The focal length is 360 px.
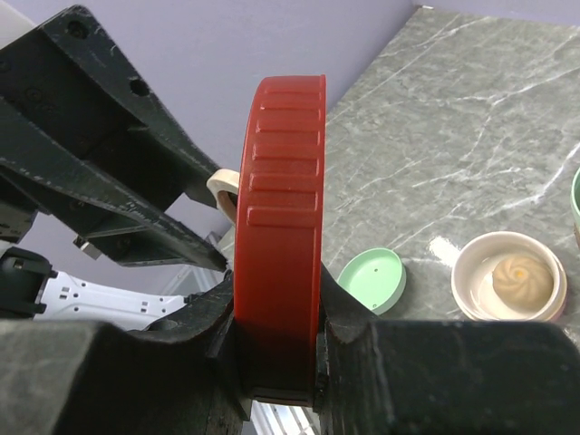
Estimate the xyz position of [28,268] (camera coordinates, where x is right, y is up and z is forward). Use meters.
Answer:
(-0.345, -0.068, 0.453)

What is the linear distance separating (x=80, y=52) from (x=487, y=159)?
1.752ft

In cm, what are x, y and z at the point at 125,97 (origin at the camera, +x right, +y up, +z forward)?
(-7.5, 5.2, 15.5)

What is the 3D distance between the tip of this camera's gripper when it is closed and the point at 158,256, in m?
0.066

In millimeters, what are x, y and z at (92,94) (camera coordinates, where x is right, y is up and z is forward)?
(-89, 53, 154)

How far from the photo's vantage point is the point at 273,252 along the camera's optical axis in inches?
3.16

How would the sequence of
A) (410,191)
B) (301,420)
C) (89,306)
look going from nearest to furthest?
1. (89,306)
2. (301,420)
3. (410,191)

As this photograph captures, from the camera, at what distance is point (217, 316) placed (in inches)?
3.22

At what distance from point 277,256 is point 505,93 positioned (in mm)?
616

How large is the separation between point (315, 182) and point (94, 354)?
56mm

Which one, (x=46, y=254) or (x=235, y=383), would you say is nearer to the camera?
(x=235, y=383)

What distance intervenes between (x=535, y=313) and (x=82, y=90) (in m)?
0.454

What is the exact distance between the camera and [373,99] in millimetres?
737

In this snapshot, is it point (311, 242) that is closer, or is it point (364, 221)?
point (311, 242)

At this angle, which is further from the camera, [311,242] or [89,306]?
[89,306]

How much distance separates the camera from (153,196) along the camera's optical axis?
18.0 cm

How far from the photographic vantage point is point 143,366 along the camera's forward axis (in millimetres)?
46

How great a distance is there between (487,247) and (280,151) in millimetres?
428

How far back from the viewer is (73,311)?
0.473m

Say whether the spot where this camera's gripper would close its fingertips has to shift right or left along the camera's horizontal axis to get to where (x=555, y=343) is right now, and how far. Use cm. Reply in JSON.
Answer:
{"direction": "right", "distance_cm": 2.9}

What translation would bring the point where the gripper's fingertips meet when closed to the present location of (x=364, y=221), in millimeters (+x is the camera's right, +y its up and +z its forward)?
(123, 8, 467)

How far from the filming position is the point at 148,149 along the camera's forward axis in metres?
0.168

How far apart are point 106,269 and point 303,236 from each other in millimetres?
844

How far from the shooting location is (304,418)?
526 millimetres

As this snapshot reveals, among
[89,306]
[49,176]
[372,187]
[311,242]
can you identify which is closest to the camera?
[311,242]

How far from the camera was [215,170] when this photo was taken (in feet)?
0.502

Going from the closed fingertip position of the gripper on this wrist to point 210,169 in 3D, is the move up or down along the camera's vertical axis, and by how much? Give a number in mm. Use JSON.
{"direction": "up", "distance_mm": 38}
